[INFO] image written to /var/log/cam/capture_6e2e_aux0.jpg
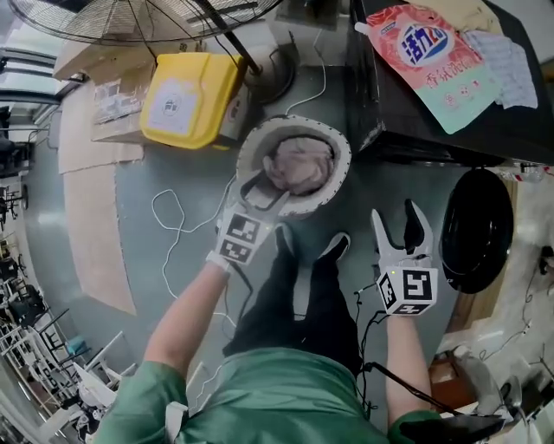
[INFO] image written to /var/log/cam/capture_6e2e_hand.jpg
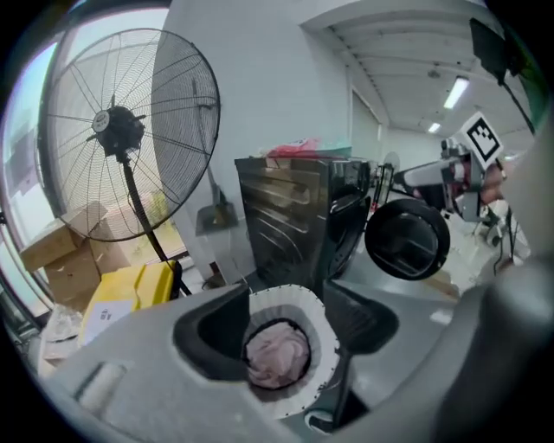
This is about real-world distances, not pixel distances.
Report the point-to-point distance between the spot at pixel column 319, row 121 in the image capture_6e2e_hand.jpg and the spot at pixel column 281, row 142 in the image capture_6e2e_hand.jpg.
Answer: The spot at pixel column 319, row 121 in the image capture_6e2e_hand.jpg and the spot at pixel column 281, row 142 in the image capture_6e2e_hand.jpg sit about 64.6 cm from each other.
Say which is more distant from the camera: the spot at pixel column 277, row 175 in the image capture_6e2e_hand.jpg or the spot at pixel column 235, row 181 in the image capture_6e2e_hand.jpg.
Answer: Comparing how far the spot at pixel column 277, row 175 in the image capture_6e2e_hand.jpg and the spot at pixel column 235, row 181 in the image capture_6e2e_hand.jpg are from the camera, the farther is the spot at pixel column 235, row 181 in the image capture_6e2e_hand.jpg.
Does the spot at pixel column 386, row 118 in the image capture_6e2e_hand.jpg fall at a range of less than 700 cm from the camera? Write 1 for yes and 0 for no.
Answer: 1
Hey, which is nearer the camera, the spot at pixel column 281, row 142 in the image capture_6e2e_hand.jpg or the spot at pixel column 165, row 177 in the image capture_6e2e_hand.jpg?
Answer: The spot at pixel column 281, row 142 in the image capture_6e2e_hand.jpg and the spot at pixel column 165, row 177 in the image capture_6e2e_hand.jpg differ in depth, and the closer of them is the spot at pixel column 165, row 177 in the image capture_6e2e_hand.jpg.
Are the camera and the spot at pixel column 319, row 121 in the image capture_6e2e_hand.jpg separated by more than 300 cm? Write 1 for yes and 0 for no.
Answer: 0
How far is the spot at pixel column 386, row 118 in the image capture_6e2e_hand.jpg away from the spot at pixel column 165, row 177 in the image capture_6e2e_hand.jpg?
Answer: The straight-line distance between the spot at pixel column 386, row 118 in the image capture_6e2e_hand.jpg and the spot at pixel column 165, row 177 in the image capture_6e2e_hand.jpg is 587.9 cm.
